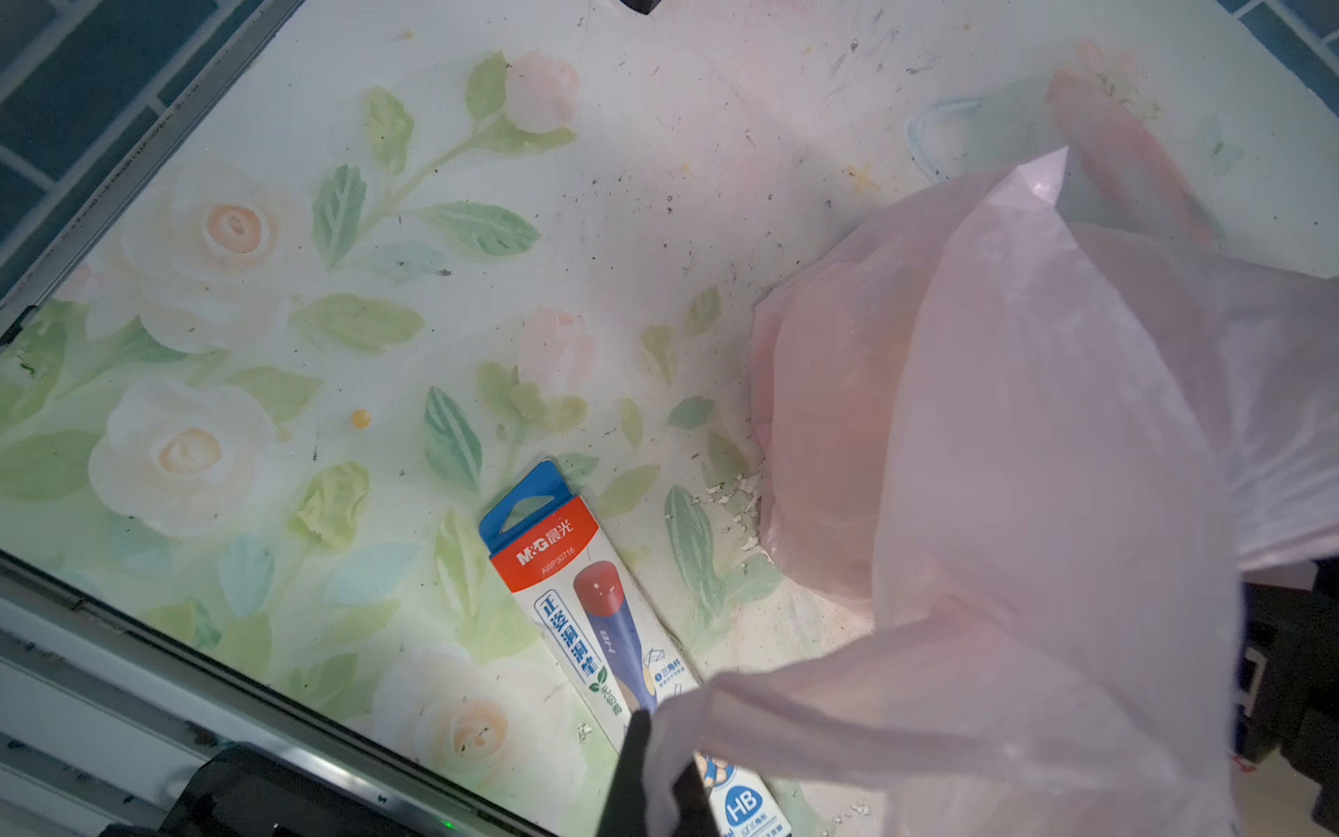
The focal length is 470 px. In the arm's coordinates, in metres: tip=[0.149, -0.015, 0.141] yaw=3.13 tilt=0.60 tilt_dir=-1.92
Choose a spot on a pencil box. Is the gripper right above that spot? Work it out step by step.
Pencil box: at (580, 601)
Where the gripper would land: (647, 730)
Offset right in the image ≈ -0.003 m
Offset up in the image ≈ 0.002 m
Image right, in the arm's axes = (cos(yaw), sin(yaw)) = (cos(3.13), sin(3.13)) = (-1.000, 0.012)
Image up, in the arm's axes = (-sin(yaw), cos(yaw)) = (-0.012, -1.000)
Move = offset right × image right + offset up × image up = -0.003 × (-1.000, 0.012) + 0.002 × (-0.012, -1.000) = (0.003, -0.002) m
Target = tip + move = (0.149, -0.015) + (0.003, -0.002) = (0.152, -0.017) m
Distance to move = √(0.003² + (-0.002)²) = 0.004 m
Lined up (within 0.02 m)? 0.004 < 0.02, so yes
